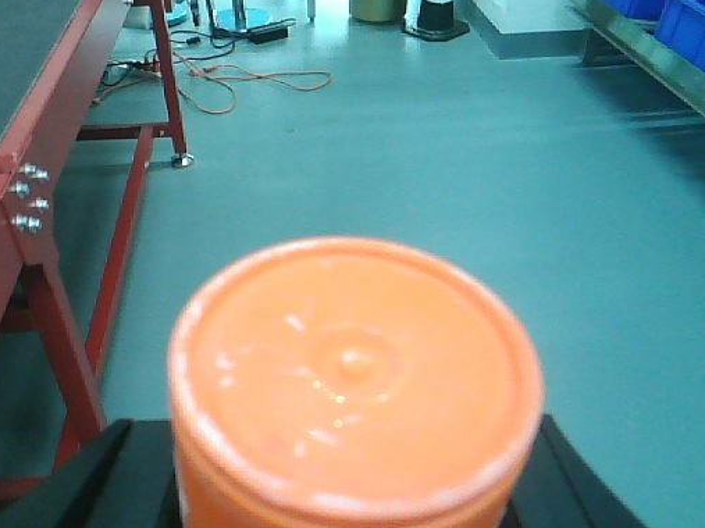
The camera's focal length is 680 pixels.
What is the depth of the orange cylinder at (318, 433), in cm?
8.3
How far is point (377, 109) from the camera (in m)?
2.530
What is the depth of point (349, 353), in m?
0.090
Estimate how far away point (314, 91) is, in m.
2.648
